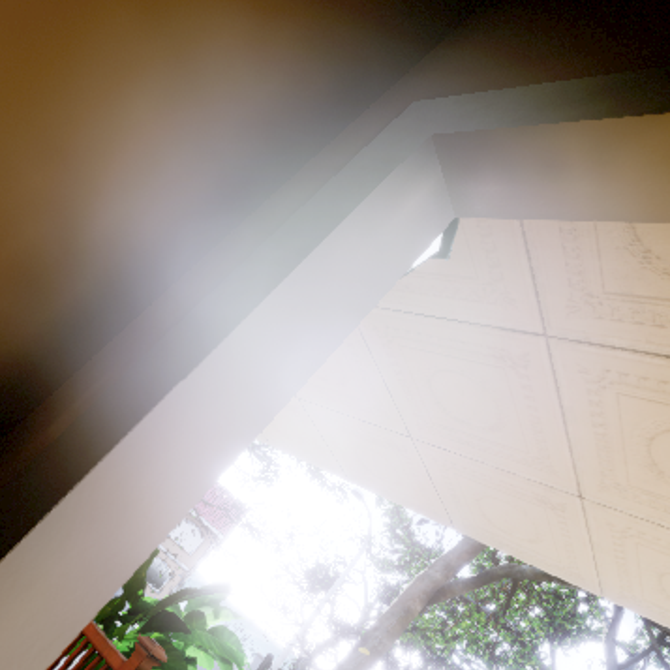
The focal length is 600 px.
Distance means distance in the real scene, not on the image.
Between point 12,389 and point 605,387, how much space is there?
6.35 feet

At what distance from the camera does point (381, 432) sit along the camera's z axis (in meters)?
3.63

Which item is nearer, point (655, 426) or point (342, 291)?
point (342, 291)

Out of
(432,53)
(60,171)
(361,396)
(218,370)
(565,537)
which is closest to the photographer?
(218,370)

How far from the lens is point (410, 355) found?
2.83 m

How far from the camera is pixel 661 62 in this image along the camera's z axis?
0.89 meters

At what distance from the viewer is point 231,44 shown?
102 centimetres

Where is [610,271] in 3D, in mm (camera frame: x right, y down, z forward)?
(806, -174, 1825)

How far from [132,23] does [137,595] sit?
139 inches

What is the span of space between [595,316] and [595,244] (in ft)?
0.90

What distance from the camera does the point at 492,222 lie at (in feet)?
6.53

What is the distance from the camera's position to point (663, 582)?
276 centimetres

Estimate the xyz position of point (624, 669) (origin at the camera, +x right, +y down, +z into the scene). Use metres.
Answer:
(8.41, 9.74, 16.47)

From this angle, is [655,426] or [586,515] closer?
[655,426]

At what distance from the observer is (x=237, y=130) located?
1052mm

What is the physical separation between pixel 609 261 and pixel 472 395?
1.05 meters

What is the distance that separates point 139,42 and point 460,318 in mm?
1717

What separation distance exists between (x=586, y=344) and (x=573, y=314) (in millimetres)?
131

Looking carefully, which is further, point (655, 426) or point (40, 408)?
point (655, 426)

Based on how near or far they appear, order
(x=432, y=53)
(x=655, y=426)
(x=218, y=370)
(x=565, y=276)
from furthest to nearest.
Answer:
(x=655, y=426) > (x=565, y=276) > (x=432, y=53) > (x=218, y=370)

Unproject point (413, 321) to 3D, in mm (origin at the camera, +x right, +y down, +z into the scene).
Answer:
(336, -41, 2632)

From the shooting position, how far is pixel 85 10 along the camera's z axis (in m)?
0.86

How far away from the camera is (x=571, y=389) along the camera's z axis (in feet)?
7.46
